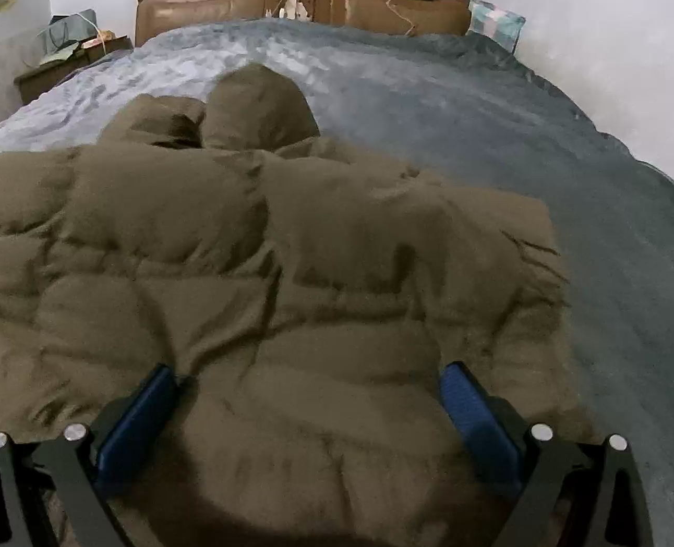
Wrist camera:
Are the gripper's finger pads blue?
Yes, they're blue.
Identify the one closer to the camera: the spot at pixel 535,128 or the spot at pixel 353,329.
spot at pixel 353,329
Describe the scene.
A brown quilted puffer garment lies spread out on a bed with a grey-blue cover, with two gripper fingers with blue pads in front of it. At the far end are a brown headboard and a patterned light-blue item, with a small dark table holding some items at the left. Pale walls are visible on both sides.
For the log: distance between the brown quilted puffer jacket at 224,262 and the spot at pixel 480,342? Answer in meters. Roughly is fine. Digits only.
0.12
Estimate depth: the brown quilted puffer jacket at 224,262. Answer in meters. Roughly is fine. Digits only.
0.13
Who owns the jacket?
The photo can't show who the jacket belongs to.
